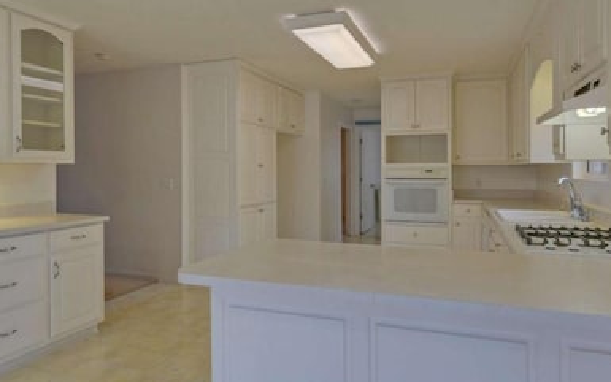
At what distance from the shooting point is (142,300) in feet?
13.9

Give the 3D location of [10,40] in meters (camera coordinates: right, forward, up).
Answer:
(-1.97, 2.98, 1.00)

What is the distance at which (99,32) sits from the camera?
12.0 feet

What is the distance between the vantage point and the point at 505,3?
325 cm

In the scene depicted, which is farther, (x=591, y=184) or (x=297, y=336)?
(x=591, y=184)

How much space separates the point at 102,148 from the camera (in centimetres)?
510

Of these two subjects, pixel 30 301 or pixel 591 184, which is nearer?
pixel 30 301

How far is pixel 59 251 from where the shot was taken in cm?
299

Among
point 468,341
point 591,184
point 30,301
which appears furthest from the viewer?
point 591,184

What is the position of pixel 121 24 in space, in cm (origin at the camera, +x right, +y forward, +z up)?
(-142, 349, 127)

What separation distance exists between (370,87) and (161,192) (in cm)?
317

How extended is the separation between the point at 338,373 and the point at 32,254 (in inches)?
87.7

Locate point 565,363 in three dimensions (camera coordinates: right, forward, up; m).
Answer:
(0.72, 1.31, -0.48)

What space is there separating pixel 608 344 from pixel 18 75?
3.46 m

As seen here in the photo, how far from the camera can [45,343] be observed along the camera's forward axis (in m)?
2.88

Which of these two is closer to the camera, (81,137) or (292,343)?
(292,343)

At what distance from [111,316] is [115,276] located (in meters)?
1.35

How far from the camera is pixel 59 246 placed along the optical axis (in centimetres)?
299

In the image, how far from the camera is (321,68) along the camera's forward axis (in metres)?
5.18

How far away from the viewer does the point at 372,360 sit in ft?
4.90

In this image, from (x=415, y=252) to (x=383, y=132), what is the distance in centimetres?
363

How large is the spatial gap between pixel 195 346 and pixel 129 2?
239 centimetres

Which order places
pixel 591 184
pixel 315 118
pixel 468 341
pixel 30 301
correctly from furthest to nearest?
1. pixel 315 118
2. pixel 591 184
3. pixel 30 301
4. pixel 468 341
